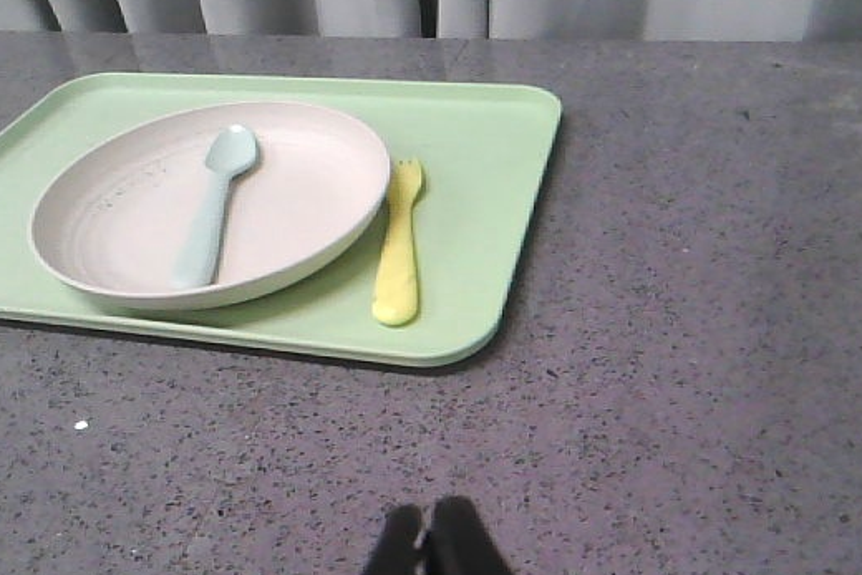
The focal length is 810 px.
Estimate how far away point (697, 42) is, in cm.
60.1
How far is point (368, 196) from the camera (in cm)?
45.6
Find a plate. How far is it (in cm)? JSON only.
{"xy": [111, 219], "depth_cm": 47.6}
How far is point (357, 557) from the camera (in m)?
0.301
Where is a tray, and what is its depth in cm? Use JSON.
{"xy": [481, 136], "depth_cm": 52.2}
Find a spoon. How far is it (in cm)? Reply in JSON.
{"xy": [234, 151], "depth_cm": 51.2}
